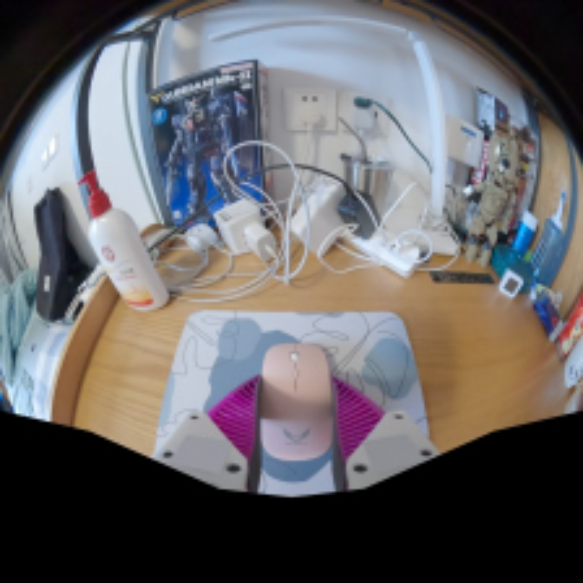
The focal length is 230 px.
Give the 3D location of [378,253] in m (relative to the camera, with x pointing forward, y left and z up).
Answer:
(0.300, -0.121, 0.052)

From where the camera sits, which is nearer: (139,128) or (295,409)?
(295,409)

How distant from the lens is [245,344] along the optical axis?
239mm

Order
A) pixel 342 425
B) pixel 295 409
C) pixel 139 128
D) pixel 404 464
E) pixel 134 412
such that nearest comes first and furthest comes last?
pixel 404 464
pixel 342 425
pixel 295 409
pixel 134 412
pixel 139 128

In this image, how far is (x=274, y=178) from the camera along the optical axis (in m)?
0.393

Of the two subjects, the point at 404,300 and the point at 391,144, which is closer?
the point at 404,300

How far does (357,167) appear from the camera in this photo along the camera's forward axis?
0.956 ft

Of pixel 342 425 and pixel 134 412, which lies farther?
pixel 134 412

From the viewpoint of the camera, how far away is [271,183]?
38.3 cm

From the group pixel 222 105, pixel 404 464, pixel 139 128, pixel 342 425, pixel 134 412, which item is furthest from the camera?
pixel 139 128

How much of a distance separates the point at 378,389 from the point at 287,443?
106 millimetres

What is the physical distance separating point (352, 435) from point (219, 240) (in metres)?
0.365

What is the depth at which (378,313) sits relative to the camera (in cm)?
26.0

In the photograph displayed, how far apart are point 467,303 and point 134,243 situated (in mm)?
447

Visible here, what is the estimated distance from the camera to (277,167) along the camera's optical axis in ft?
0.757

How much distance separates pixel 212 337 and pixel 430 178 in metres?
0.472

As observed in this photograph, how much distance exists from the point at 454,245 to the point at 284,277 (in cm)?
30.9

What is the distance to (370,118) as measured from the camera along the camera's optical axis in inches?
11.12

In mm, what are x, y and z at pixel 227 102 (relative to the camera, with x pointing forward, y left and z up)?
(232, 93, 273)

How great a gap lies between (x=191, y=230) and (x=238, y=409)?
36.6 cm

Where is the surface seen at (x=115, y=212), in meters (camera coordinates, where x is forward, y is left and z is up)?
(0.180, 0.193, 0.086)

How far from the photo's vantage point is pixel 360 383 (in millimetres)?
202

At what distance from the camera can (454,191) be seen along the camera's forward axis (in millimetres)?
338
